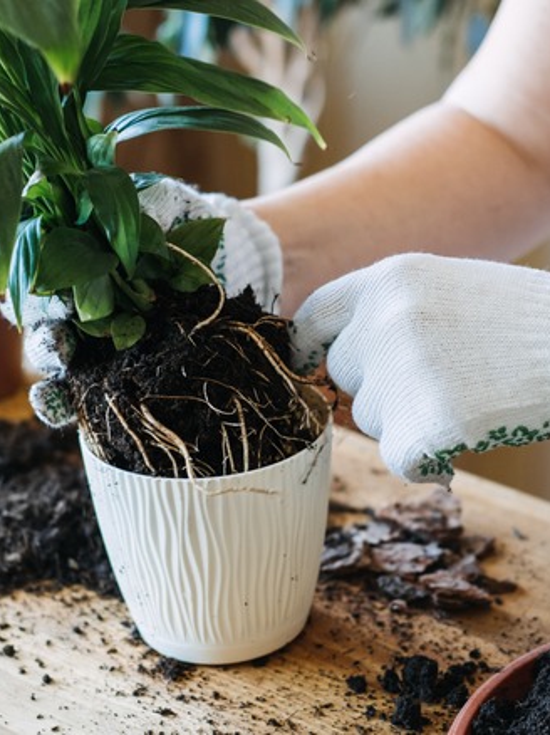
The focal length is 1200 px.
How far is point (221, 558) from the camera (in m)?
0.880
